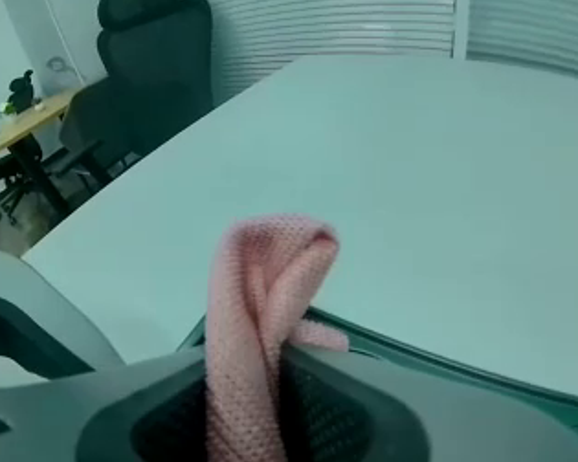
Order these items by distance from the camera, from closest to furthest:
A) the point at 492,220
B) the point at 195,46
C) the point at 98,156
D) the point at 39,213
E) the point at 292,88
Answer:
the point at 492,220 → the point at 292,88 → the point at 195,46 → the point at 98,156 → the point at 39,213

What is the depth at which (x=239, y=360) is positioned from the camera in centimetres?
7.9

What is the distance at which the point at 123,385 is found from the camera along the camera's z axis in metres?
0.062

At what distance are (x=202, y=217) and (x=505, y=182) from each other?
31.5cm

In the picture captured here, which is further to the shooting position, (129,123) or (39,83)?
(39,83)

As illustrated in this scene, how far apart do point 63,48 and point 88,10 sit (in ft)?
1.883

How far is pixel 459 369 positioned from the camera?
92 mm

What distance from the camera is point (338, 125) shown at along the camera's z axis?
1.215 ft

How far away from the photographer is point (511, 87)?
398 millimetres

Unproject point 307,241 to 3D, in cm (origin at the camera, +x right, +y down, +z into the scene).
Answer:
(0.7, 0.4, 10.1)

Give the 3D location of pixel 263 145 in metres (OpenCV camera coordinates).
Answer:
(-0.034, -0.115, 0.361)

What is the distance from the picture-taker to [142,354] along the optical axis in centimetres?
17.9

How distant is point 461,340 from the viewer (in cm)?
15.9

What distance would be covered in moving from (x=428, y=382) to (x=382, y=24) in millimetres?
780

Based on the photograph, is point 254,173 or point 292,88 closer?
point 254,173

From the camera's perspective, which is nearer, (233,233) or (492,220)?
(233,233)

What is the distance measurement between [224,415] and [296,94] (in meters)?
0.518

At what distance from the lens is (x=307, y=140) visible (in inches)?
13.99

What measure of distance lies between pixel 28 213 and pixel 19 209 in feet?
0.823

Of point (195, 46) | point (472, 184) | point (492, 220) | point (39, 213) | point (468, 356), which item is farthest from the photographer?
point (39, 213)

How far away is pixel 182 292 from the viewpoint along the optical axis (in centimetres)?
21.5

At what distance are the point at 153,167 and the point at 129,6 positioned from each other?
0.793 meters

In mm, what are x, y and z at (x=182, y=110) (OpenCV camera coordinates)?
(-381, -428, 889)
